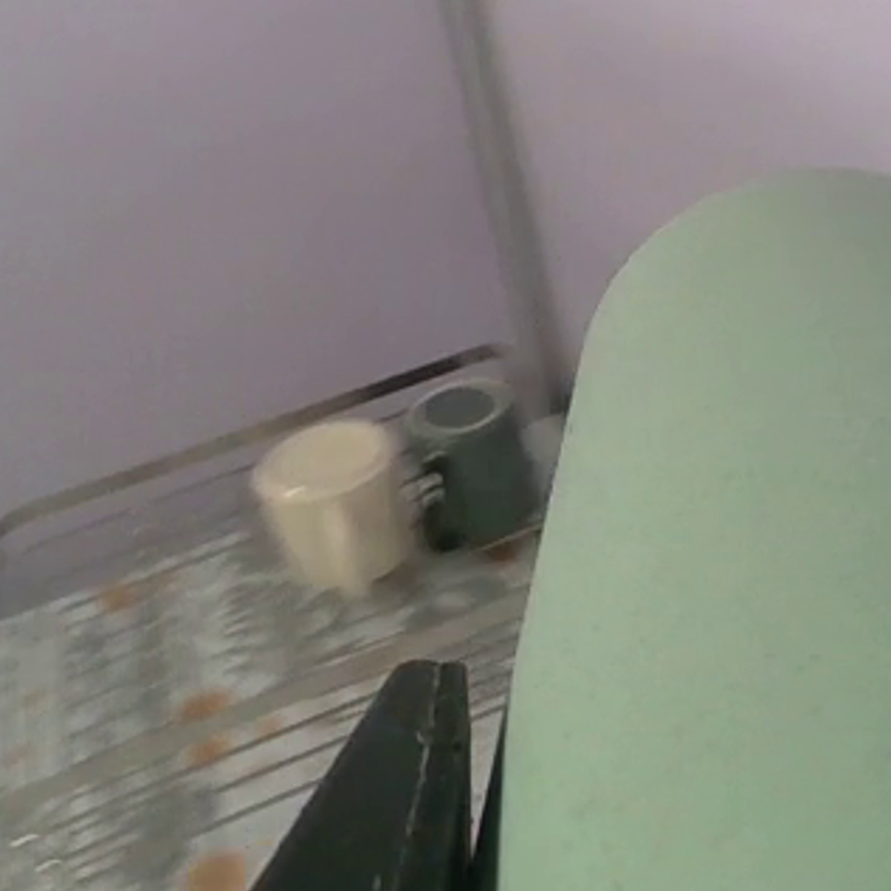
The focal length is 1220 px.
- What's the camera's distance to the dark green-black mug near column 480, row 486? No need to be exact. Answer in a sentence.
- The dark green-black mug near column 480, row 486 sits 0.86 m from the camera.
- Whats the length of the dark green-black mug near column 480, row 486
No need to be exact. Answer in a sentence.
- Measured along its longest side, the dark green-black mug near column 480, row 486 is about 0.12 m.
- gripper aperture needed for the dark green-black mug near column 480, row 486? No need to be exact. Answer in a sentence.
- The breadth of the dark green-black mug near column 480, row 486 is about 0.07 m.
